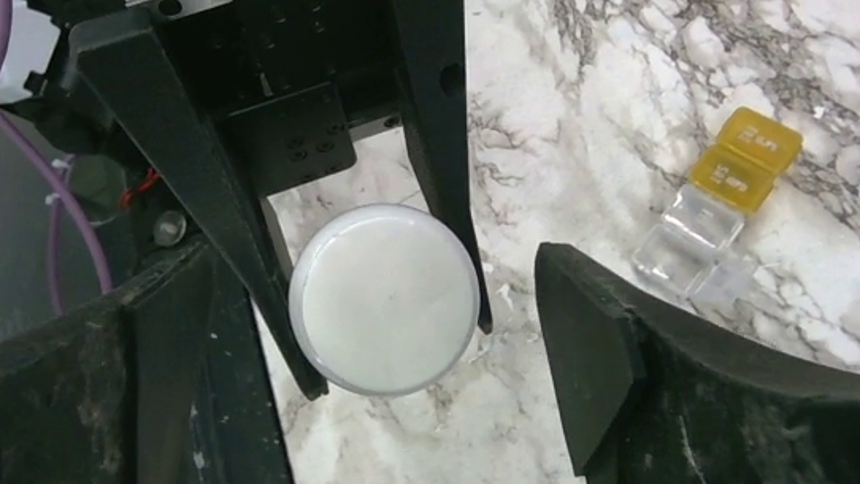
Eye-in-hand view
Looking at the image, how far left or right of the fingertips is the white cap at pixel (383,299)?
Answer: right 0.2 centimetres
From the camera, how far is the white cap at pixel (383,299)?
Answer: around 13.7 centimetres
